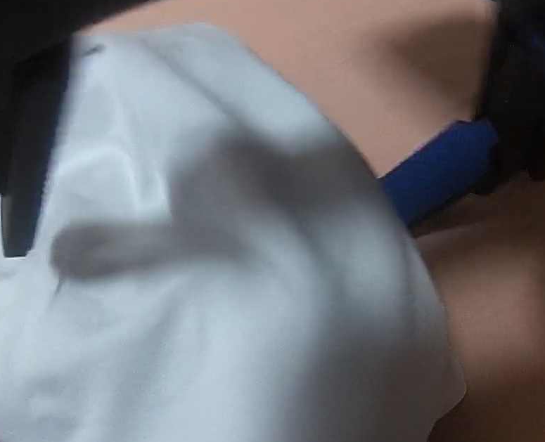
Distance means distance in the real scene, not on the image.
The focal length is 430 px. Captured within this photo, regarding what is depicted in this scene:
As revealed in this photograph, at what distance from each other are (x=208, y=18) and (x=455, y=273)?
0.21 meters

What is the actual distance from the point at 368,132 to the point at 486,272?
8.4 cm

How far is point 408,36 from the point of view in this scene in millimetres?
229

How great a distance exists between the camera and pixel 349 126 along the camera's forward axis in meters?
0.21

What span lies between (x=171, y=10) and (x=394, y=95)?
0.17 m

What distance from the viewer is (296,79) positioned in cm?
22.7

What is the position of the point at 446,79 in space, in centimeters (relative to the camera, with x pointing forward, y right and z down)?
(21.0, 9.5, -7.5)

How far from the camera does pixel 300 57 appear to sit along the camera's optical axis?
9.23 inches

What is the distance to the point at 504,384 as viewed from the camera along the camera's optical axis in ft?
0.47

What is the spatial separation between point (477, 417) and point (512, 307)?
0.04 metres

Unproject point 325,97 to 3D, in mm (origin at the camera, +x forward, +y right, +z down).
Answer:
(219, 29, -64)

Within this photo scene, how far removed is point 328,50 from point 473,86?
82 millimetres

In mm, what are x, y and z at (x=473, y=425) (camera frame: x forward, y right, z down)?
(141, 82, 71)

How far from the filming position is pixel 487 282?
16.3 centimetres

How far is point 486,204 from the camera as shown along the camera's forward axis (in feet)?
0.58

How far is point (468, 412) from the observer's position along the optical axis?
0.469 feet

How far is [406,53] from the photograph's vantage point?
22.3cm
